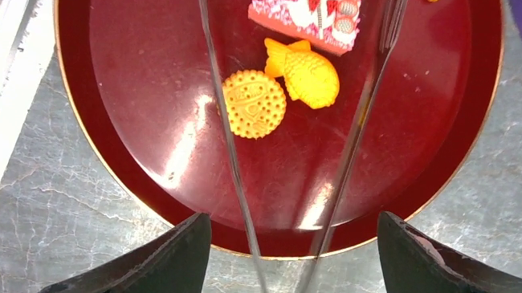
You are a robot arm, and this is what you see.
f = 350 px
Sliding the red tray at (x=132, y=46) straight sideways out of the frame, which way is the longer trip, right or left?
Right.
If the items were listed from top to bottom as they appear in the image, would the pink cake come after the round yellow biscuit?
No.
